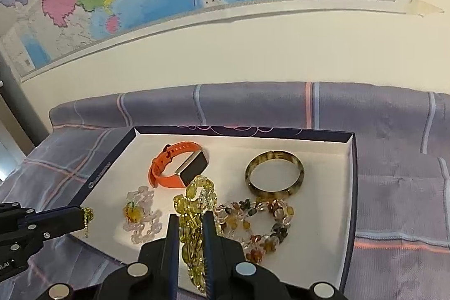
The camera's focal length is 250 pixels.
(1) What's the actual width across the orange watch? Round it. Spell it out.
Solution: Three inches.
